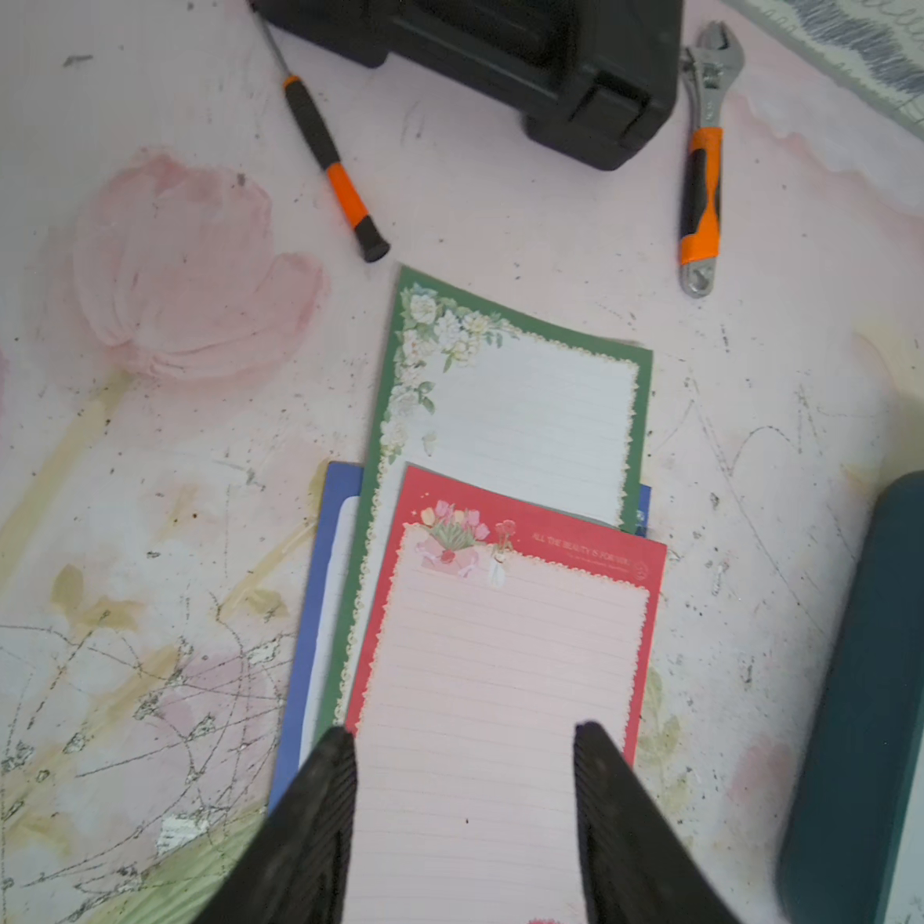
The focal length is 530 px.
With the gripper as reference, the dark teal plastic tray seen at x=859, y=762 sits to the right.
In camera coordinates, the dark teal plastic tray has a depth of 13in.
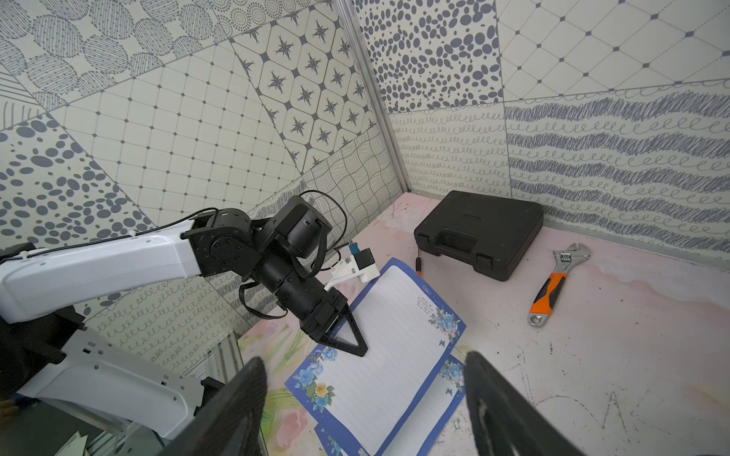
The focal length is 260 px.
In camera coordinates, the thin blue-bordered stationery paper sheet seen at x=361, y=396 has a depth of 14in.
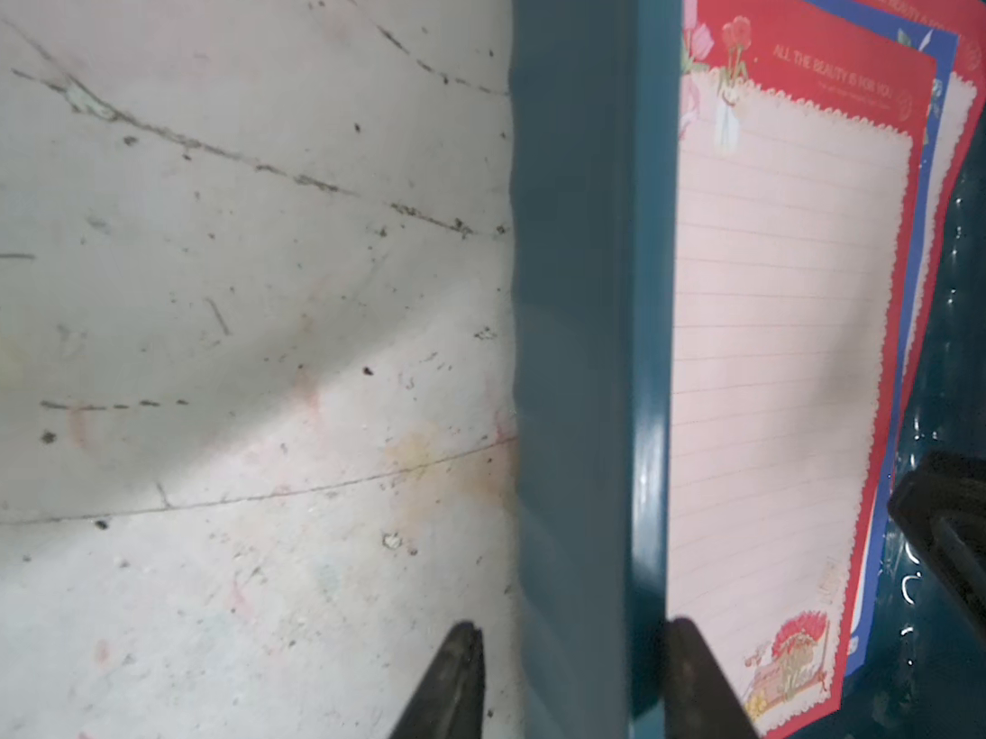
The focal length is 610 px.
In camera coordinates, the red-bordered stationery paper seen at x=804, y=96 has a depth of 8in.
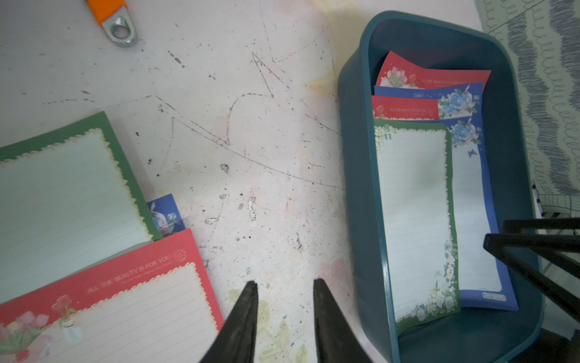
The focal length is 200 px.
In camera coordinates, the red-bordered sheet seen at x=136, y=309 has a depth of 7in.
